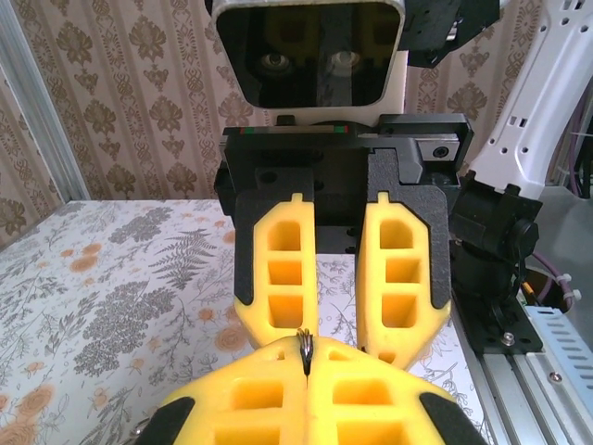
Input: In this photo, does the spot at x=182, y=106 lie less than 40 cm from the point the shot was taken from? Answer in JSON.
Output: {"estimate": false}
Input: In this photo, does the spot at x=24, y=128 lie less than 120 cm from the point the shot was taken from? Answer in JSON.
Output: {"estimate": true}
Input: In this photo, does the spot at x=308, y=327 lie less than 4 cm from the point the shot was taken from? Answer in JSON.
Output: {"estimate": false}
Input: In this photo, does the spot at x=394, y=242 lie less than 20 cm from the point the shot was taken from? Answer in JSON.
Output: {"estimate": true}
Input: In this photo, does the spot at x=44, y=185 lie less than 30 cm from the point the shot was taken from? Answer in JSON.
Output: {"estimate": false}
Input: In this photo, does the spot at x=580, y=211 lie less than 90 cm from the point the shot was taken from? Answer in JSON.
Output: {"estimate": true}
